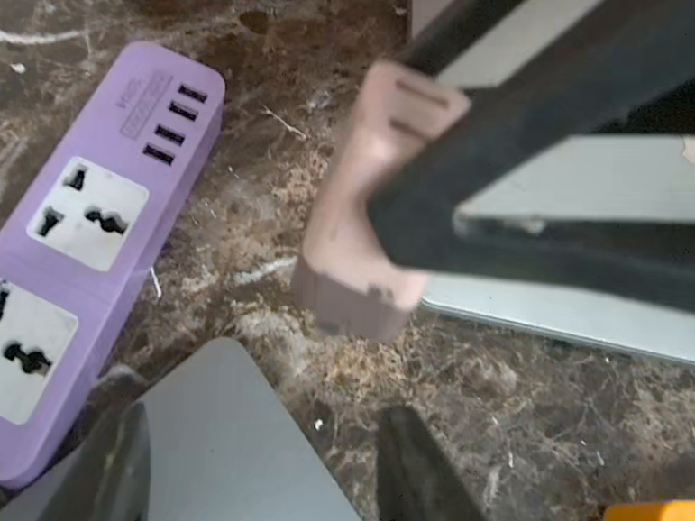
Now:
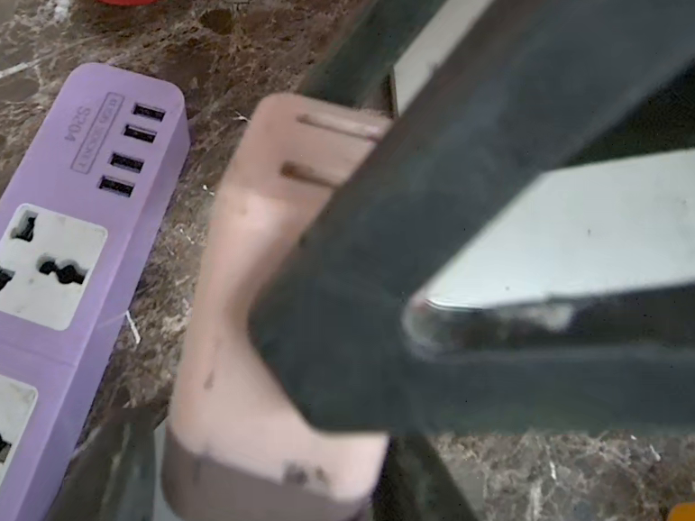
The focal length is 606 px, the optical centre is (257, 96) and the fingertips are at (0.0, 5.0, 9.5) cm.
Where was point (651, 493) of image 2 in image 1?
[592, 491]
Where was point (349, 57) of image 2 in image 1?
[435, 47]
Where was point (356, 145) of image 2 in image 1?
[441, 111]
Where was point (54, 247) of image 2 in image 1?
[101, 199]
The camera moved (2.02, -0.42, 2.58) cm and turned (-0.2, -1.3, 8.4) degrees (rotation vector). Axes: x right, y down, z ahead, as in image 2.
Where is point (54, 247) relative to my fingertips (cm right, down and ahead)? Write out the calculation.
In image 1: (101, 199)
Lens distortion: small
Corrected for the turn = (101, 199) rotated by (0.2, 1.3, -8.4) degrees = (132, 217)
Disparity in x = 132 - 54 = 78 px
Pixels from centre = 132 - 257 = -125 px
Depth = (focal length * move right - pixels from centre * move ahead) / disparity = (606 * 2.02 - (-125) * 2.58) / 78 = (1224.12 - (-322.5)) / 78 = 1546.62 / 78 = 19.8 cm
Right of the camera ≈ -6.6 cm
Down from the camera ≈ 4.6 cm
From the fingertips = (right, down, depth) - fingertips = (-6.6, 4.6, 19.8) - (0.0, 5.0, 9.5) = (-6.6, -0.4, 10.3) cm
Between the fingers? no
